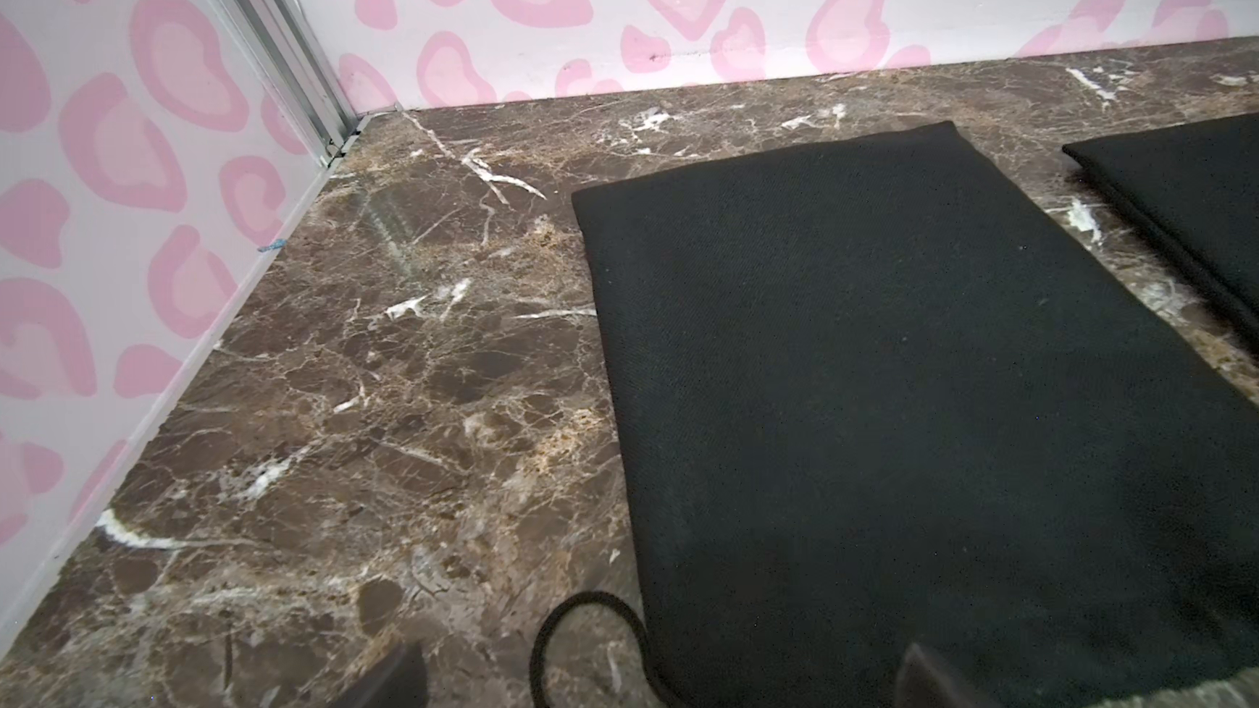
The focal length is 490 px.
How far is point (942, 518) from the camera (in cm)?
14.6
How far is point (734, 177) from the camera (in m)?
0.25
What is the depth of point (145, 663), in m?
0.16
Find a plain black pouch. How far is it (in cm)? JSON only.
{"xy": [930, 446], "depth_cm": 15.9}
